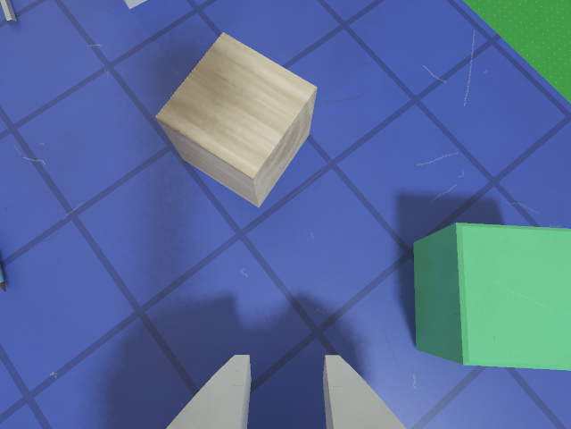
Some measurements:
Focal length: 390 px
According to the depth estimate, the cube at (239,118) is 0.138 m from the camera.
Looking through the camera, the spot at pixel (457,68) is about 0.192 m away.
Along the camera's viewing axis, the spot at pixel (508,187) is 0.178 m out.
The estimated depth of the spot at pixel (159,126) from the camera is 0.182 m.
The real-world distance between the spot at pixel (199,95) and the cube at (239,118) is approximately 0.017 m.
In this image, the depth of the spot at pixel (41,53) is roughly 0.190 m.
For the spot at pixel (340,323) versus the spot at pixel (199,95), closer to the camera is the spot at pixel (199,95).
